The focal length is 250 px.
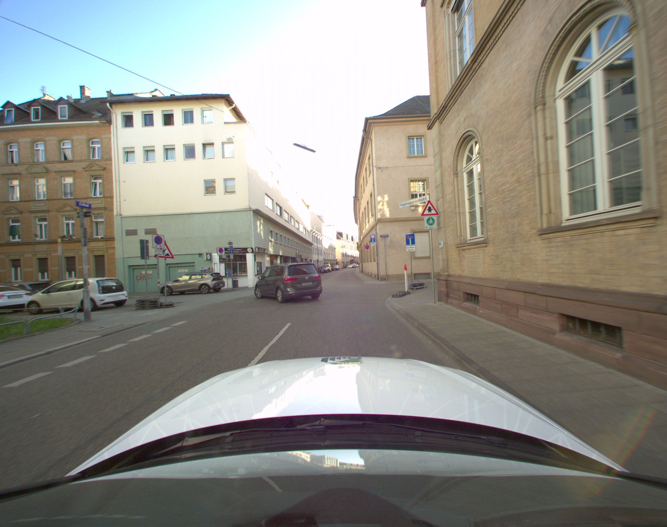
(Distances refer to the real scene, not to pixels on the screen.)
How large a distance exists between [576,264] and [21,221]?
123 feet

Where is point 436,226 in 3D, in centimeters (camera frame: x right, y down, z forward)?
(311, -111, 788)

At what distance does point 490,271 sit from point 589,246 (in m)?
2.32

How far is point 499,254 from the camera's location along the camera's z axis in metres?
5.26

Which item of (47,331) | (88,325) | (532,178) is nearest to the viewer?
(532,178)

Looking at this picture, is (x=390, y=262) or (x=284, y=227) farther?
(x=284, y=227)

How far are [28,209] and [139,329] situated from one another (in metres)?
25.2

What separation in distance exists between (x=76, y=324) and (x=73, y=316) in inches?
119

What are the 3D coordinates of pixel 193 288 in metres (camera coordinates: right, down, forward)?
(-9.70, 1.73, 16.76)

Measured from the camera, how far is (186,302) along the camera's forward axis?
12.3 metres

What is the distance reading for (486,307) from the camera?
570 centimetres

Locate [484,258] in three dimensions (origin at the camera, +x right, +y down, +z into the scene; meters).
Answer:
(3.41, -0.09, 5.83)

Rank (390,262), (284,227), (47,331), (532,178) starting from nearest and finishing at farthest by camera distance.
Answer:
(532,178) < (47,331) < (390,262) < (284,227)

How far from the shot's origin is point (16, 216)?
68.1 feet

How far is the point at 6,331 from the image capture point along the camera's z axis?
6.73m

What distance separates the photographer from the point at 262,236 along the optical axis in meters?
22.7

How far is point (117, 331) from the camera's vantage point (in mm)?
6915

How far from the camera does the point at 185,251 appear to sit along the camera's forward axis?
20509 mm

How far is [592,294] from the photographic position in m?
3.25

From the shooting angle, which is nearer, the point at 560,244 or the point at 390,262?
the point at 560,244

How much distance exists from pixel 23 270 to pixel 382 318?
3118 cm

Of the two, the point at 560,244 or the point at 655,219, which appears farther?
the point at 560,244

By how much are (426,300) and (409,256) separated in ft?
39.9
